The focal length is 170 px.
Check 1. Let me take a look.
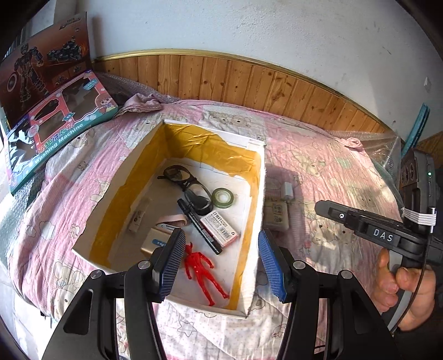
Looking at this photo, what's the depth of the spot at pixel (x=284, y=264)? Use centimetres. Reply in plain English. 7.8 cm.
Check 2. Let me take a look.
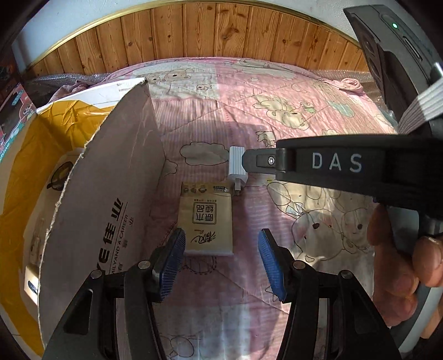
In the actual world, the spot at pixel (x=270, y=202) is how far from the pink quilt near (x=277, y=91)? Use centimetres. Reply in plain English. Just about 30.0 cm.
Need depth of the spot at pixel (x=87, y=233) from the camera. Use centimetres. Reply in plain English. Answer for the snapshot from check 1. Roughly 17.2 cm from the viewpoint.
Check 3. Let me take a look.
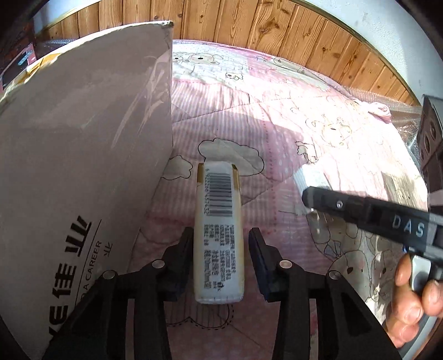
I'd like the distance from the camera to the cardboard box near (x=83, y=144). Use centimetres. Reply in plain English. Depth: 3.8 cm.
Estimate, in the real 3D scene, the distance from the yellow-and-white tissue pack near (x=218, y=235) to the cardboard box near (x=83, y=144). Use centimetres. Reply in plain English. It comes to 7.0 cm.
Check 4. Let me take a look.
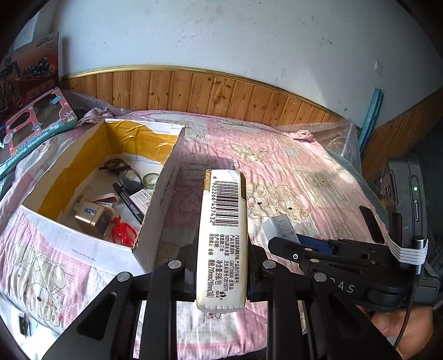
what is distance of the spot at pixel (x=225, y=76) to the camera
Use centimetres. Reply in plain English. Somewhere near 62.2 cm.
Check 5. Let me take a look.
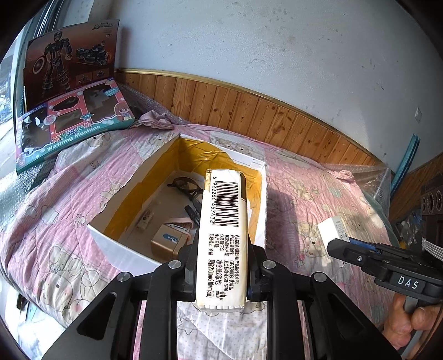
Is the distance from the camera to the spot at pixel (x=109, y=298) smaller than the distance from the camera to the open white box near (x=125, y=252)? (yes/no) yes
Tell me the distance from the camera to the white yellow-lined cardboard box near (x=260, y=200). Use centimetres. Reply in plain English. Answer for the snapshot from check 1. It's roughly 24.0 cm from the lens.
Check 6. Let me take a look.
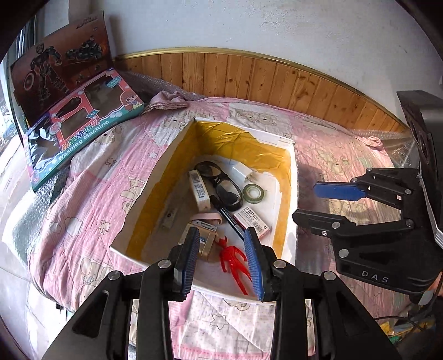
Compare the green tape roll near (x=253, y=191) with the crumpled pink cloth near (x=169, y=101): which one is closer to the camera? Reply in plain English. the green tape roll
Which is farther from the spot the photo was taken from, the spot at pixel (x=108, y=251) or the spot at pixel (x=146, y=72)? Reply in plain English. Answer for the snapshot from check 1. My answer is the spot at pixel (x=146, y=72).
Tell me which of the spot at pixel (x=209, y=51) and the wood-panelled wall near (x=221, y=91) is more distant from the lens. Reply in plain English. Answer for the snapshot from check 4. The wood-panelled wall near (x=221, y=91) is the farther one.
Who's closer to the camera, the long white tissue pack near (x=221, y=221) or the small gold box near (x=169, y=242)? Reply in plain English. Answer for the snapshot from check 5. I'd say the long white tissue pack.
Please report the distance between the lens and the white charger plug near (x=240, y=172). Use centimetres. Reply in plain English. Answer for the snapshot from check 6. 40.1 cm or so.
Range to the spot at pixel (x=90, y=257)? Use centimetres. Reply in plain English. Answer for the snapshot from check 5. 22.4 cm, roughly.
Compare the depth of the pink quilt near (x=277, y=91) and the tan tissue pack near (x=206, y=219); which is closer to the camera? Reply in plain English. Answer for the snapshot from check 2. The tan tissue pack is closest.
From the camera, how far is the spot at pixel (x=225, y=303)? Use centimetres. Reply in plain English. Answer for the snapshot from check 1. Depth: 23.5 cm.
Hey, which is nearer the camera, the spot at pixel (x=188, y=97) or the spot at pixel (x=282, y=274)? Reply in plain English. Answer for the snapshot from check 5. The closer one is the spot at pixel (x=282, y=274).
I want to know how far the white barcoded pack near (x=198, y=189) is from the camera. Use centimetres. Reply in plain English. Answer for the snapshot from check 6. Depth: 31.7 cm.
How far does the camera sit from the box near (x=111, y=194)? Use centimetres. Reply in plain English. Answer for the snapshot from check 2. Estimated at 10.1 cm.
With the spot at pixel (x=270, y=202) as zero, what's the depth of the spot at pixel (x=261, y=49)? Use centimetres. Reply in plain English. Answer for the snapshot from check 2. The spot at pixel (x=261, y=49) is farther by 19.1 cm.
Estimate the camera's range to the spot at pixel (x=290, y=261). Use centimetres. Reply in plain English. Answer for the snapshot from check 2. Somewhere near 8.0 cm.
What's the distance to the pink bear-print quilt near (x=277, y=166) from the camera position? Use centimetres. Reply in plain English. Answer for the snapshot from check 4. 56.5 cm or so.
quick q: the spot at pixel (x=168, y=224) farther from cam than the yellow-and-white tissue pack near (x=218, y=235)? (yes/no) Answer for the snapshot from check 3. yes
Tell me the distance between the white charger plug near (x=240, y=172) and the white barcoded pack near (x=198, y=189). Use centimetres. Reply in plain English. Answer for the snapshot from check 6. ~12.7 cm
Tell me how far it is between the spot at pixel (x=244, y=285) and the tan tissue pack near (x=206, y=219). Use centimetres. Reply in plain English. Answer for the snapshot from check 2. About 7.9 cm, straight-line.
